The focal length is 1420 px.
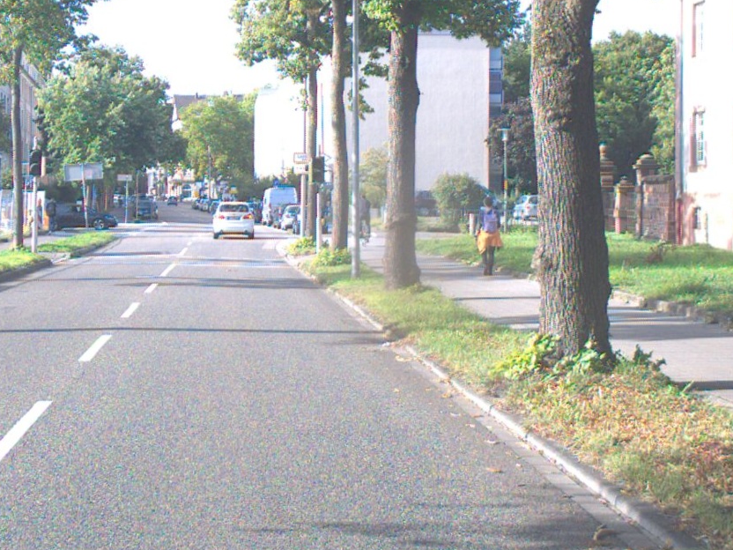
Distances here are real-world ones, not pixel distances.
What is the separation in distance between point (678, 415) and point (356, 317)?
1126cm

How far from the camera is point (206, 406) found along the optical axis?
36.1ft

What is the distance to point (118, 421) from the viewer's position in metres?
10.2

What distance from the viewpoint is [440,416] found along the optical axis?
1072 centimetres

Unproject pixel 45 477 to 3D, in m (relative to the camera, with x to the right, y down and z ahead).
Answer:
(-1.80, 1.08, 7.92)

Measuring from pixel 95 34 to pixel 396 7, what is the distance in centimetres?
1517

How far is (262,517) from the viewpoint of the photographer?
23.2ft

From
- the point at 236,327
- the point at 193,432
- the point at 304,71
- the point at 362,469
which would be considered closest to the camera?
the point at 362,469

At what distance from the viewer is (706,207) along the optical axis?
149ft

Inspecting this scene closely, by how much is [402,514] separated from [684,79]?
137 feet

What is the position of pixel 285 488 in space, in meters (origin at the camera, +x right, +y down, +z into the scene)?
(-0.44, 1.12, 7.85)

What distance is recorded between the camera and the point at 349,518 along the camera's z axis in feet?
23.4

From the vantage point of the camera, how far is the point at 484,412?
10919 mm

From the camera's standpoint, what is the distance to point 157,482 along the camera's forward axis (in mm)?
7907

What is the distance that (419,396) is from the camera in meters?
11.9

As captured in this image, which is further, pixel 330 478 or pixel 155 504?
pixel 330 478

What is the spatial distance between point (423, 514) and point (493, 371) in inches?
181

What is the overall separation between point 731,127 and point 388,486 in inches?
1460

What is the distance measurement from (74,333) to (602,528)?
1130cm

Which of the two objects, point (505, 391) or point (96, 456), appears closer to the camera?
point (96, 456)

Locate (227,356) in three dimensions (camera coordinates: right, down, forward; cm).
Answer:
(-145, 81, 1482)

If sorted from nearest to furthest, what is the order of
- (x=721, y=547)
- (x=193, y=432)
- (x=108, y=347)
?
(x=721, y=547)
(x=193, y=432)
(x=108, y=347)

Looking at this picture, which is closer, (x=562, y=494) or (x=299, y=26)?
(x=562, y=494)
